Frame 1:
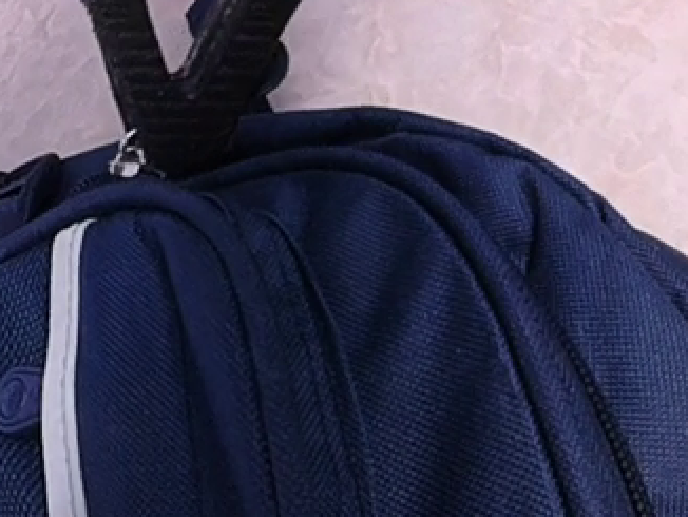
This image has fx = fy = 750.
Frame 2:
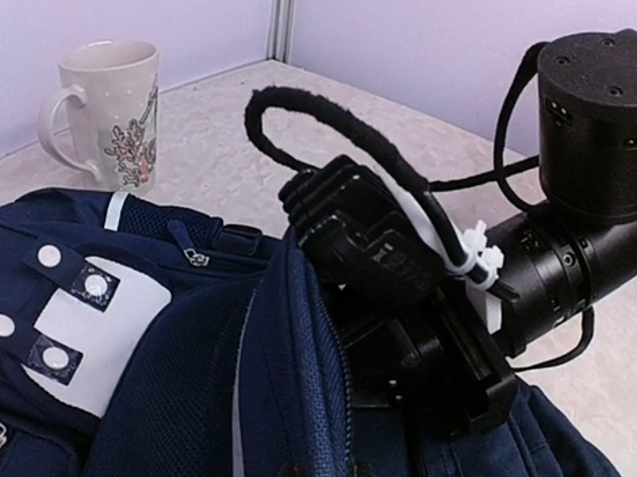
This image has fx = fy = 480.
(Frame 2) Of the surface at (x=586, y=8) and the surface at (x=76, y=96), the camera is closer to the surface at (x=76, y=96).
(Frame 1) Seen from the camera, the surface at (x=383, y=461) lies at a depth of 115 mm.
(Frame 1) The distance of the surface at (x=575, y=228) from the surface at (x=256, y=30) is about 72 mm.
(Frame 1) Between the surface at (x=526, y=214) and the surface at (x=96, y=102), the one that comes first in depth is the surface at (x=526, y=214).
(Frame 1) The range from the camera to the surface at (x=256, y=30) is 132 mm.
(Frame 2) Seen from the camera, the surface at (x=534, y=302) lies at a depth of 178 mm.
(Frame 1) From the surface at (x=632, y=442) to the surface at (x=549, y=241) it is 44 mm.
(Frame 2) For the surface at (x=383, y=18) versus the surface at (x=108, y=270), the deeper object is the surface at (x=383, y=18).
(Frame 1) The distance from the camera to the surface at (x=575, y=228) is 143 mm.
